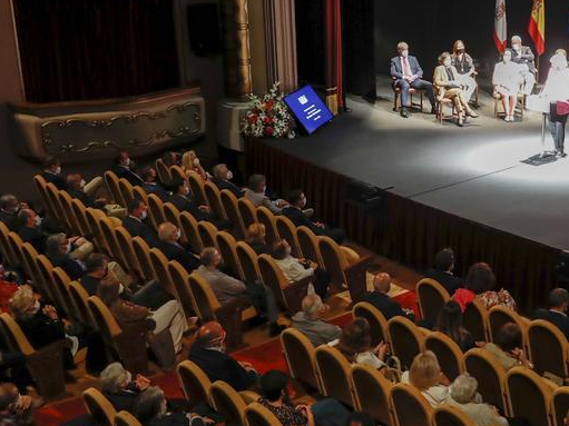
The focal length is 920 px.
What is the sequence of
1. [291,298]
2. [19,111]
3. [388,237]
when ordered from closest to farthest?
1. [291,298]
2. [388,237]
3. [19,111]

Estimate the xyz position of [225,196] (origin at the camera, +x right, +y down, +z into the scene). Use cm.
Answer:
(-55, -16, 913)

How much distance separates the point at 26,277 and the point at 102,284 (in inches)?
66.8

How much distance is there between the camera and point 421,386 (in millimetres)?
5269

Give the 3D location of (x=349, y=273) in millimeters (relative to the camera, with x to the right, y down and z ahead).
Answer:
(554, 512, 7884)

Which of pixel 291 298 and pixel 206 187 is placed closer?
pixel 291 298

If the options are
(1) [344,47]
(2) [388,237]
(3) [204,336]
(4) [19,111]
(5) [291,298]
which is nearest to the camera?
(3) [204,336]

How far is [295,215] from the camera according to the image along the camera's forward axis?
332 inches

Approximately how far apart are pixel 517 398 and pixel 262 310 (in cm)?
252

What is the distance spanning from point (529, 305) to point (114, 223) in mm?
3622

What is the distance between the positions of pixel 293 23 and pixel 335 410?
7.26m

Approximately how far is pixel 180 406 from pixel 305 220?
3.48 metres

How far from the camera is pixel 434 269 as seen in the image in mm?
7063

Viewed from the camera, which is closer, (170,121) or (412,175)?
(412,175)

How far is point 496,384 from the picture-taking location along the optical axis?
5.54 meters

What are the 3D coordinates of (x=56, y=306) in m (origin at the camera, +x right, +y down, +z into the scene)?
(-1.74, 0.72, 7.58)

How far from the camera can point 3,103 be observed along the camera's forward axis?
10.9m

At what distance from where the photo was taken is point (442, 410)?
4.91 m

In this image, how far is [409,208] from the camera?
342 inches

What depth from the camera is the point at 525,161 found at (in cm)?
979

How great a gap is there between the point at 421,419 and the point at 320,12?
783 centimetres

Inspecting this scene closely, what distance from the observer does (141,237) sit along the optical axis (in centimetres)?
783

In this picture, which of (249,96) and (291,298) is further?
(249,96)
